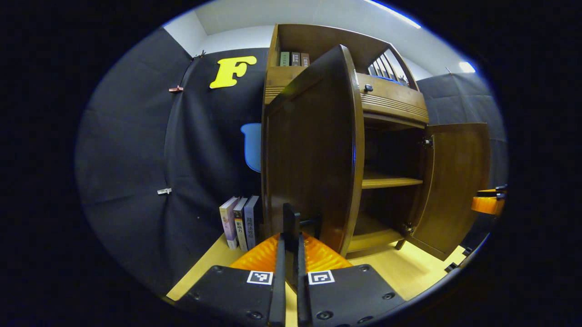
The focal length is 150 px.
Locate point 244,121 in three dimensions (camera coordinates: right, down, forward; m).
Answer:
(-0.257, -0.285, 0.769)

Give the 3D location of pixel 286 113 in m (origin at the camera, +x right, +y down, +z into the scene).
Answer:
(-0.005, -0.100, 0.231)

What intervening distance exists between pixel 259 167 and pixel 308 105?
0.68 m

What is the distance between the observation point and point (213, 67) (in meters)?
0.68

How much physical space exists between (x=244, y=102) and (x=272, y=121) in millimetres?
581

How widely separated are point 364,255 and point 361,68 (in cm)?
121.6

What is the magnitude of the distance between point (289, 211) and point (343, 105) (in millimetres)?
115

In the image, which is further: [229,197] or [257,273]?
[229,197]

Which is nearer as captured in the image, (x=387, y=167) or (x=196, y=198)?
(x=387, y=167)

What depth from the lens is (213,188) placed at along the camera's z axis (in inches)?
31.29

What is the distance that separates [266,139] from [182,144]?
2.298 ft

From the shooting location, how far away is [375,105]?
33.1 cm

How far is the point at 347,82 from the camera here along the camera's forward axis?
0.322ft

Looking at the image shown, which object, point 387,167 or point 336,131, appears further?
point 387,167

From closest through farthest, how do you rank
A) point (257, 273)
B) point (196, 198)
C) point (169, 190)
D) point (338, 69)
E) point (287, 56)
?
point (257, 273) → point (338, 69) → point (287, 56) → point (169, 190) → point (196, 198)

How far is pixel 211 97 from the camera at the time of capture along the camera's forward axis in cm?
71.7

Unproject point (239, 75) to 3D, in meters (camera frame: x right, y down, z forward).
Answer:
(-0.325, -0.661, 0.726)

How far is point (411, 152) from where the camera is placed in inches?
16.95

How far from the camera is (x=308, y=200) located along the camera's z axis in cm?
17.0

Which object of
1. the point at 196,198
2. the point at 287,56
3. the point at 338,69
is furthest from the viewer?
the point at 196,198

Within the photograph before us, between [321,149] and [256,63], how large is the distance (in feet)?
3.29

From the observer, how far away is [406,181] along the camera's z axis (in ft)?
1.23

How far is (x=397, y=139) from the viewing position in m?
0.53
